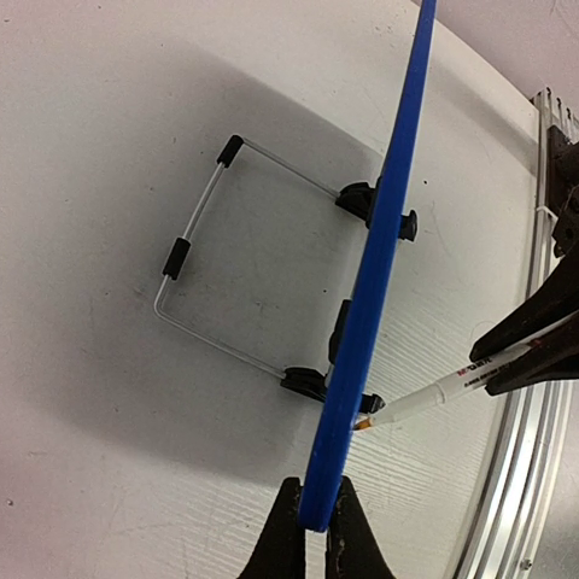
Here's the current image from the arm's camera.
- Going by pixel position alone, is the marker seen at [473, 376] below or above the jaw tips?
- above
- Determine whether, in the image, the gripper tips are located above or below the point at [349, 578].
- above
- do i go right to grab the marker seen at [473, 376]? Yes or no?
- yes
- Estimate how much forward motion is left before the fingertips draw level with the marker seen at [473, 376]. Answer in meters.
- 0.053 m
